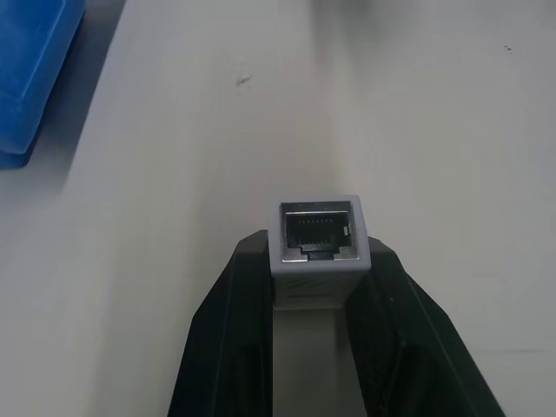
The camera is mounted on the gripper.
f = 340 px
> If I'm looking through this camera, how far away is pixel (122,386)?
96 mm
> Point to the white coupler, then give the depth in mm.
(319,233), 76 mm
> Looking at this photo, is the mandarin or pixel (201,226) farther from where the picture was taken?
I can't spot any mandarin.
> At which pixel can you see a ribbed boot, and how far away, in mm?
No ribbed boot in view, so I can't say.
